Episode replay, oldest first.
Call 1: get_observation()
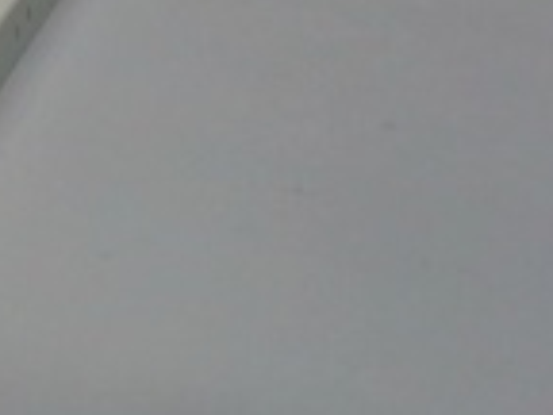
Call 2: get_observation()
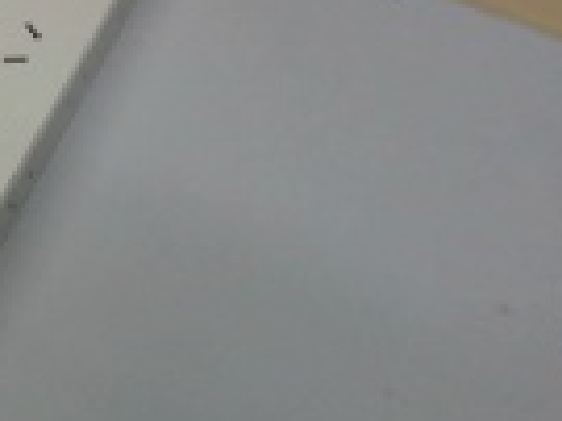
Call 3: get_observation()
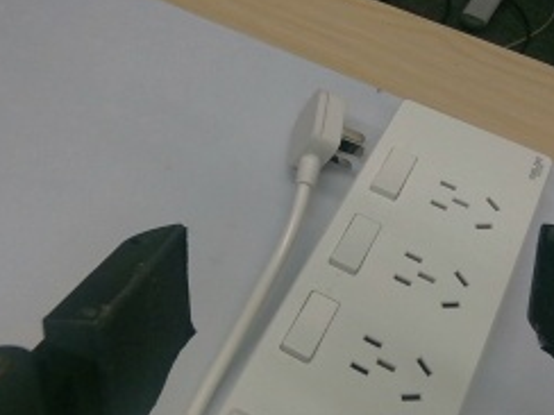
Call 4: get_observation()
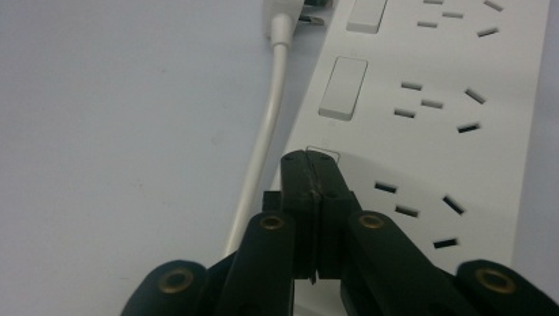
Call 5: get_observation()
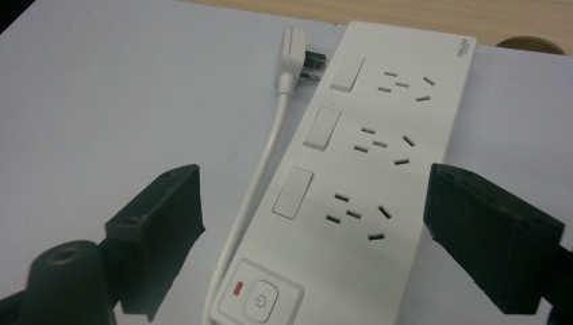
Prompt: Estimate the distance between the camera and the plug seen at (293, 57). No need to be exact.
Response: 20 cm

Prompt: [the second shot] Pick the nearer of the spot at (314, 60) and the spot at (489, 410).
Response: The spot at (489, 410)

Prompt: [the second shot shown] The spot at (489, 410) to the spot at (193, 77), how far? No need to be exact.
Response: 15 cm

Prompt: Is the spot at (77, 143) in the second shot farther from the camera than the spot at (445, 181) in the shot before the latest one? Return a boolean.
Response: True

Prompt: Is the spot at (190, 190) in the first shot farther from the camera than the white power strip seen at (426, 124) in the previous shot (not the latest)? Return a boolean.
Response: True

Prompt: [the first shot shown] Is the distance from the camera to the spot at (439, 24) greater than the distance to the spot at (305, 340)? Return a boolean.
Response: True

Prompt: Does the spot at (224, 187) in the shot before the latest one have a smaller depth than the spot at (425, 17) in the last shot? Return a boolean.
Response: True

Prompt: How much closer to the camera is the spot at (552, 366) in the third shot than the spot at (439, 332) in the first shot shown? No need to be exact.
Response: 5 cm

